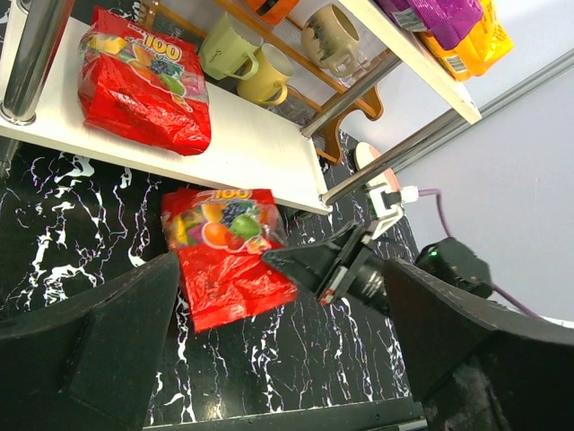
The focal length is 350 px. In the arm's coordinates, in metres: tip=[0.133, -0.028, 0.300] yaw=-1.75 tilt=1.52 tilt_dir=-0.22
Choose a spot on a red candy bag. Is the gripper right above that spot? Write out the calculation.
Red candy bag: at (142, 90)
Where the gripper would land: (80, 378)
Gap right in the image ≈ -0.062 m, ignoring height (the point only appears right of the landing spot because of the viewpoint)
Gap up in the image ≈ 0.259 m
Image right, in the arm's axes = (cos(yaw), sin(yaw)) = (cos(-1.75), sin(-1.75)) = (-0.178, -0.984)
Image up, in the arm's axes = (-sin(yaw), cos(yaw)) = (0.984, -0.178)
Move = gap right * image right + gap up * image up = -0.062 * (-0.178, -0.984) + 0.259 * (0.984, -0.178) = (0.266, 0.015) m
New position = tip + move = (0.133, -0.028) + (0.266, 0.015) = (0.399, -0.013) m
Distance to move = sqrt(0.266^2 + 0.015^2) = 0.266 m
Lined up (within 0.02 m)? 0.266 >= 0.02, so no
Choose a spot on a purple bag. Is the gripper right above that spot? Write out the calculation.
Purple bag: at (449, 18)
Where the gripper would land: (80, 378)
Gap right in the image ≈ 0.117 m
Gap up in the image ≈ 0.260 m
Image right, in the arm's axes = (cos(yaw), sin(yaw)) = (cos(-1.75), sin(-1.75)) = (-0.178, -0.984)
Image up, in the arm's axes = (-sin(yaw), cos(yaw)) = (0.984, -0.178)
Move = gap right * image right + gap up * image up = 0.117 * (-0.178, -0.984) + 0.260 * (0.984, -0.178) = (0.235, -0.161) m
New position = tip + move = (0.133, -0.028) + (0.235, -0.161) = (0.368, -0.189) m
Distance to move = sqrt(0.235^2 + (-0.161)^2) = 0.285 m
Lined up (within 0.02 m)? 0.285 >= 0.02, so no
